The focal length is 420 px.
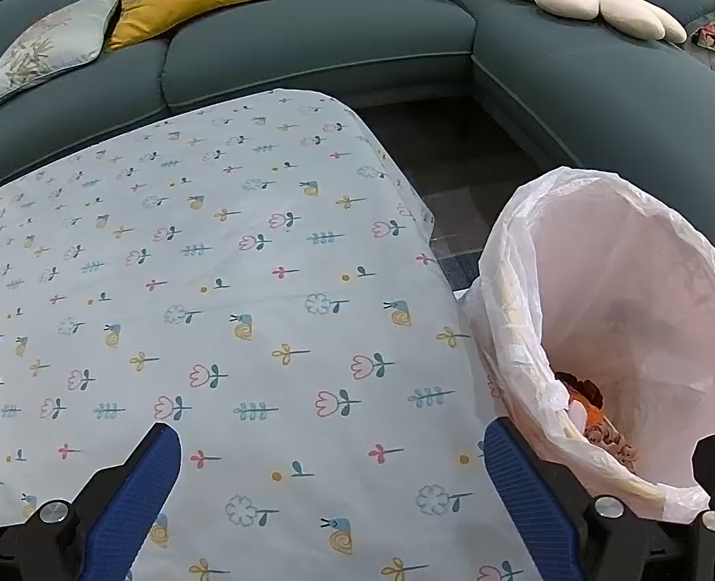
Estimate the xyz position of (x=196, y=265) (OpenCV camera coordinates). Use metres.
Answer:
(-0.117, -0.019, 0.289)

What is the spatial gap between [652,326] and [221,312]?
15.36 inches

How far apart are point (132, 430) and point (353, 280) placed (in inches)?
6.71

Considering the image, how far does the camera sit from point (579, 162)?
58.4 cm

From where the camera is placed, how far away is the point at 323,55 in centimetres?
76.7

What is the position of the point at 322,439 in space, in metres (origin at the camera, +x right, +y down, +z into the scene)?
(-0.018, 0.079, 0.212)

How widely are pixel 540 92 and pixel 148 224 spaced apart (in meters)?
0.674

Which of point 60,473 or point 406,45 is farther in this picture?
point 406,45

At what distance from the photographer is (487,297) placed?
234 mm

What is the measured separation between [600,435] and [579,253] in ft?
0.518

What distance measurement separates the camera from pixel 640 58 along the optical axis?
0.597 metres

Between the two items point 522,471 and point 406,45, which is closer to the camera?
point 522,471

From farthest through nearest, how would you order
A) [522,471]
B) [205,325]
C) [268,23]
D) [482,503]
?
1. [268,23]
2. [205,325]
3. [482,503]
4. [522,471]

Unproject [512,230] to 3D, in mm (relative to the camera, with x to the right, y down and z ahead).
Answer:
(97, -38, 248)

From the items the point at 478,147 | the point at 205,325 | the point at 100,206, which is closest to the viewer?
the point at 205,325

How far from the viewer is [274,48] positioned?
0.741 m

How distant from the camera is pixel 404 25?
774 mm

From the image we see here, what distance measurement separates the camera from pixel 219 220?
31.6cm

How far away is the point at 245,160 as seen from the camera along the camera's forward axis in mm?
365

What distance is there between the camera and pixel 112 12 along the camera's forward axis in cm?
81.7

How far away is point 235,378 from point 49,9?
4.724 ft

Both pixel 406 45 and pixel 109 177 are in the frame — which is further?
pixel 406 45

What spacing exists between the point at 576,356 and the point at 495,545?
0.298 m
